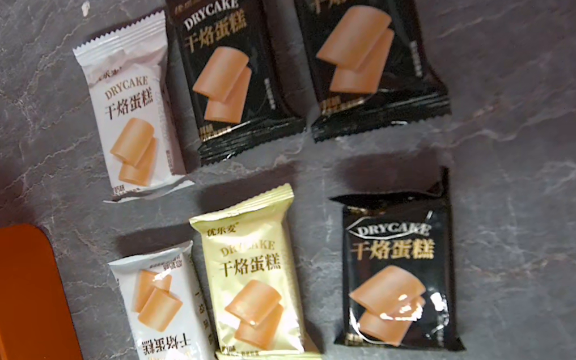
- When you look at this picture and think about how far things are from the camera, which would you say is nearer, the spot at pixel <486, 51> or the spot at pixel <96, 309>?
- The spot at pixel <486, 51>
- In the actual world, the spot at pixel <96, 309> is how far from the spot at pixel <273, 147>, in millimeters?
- Approximately 148 millimetres
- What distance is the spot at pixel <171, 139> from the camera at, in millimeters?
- Approximately 190 millimetres
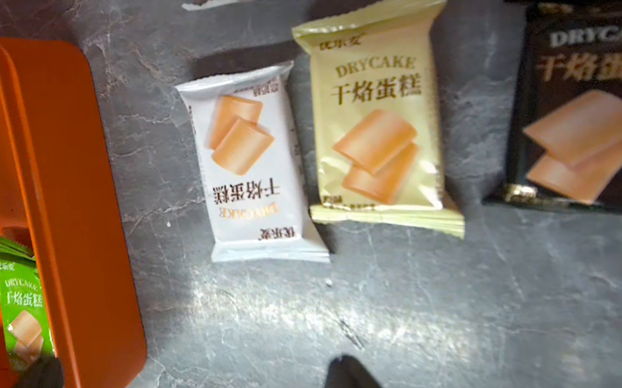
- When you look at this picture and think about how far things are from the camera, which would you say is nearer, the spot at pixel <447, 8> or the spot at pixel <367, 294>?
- The spot at pixel <447, 8>
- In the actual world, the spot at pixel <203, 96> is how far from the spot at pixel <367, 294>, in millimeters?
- Approximately 108 millimetres
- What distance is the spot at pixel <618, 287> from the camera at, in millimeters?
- Approximately 193 millimetres
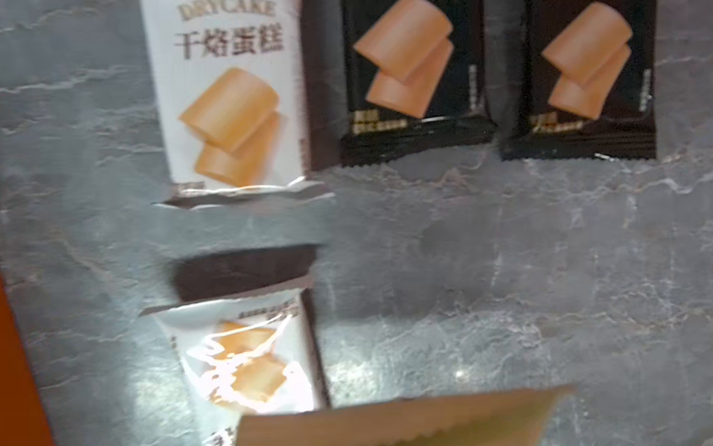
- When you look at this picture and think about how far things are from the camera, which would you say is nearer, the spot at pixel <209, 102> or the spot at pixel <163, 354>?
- The spot at pixel <209, 102>
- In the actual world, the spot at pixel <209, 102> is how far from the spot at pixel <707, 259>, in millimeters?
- Approximately 196 millimetres
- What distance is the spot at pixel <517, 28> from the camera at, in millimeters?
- Approximately 155 millimetres
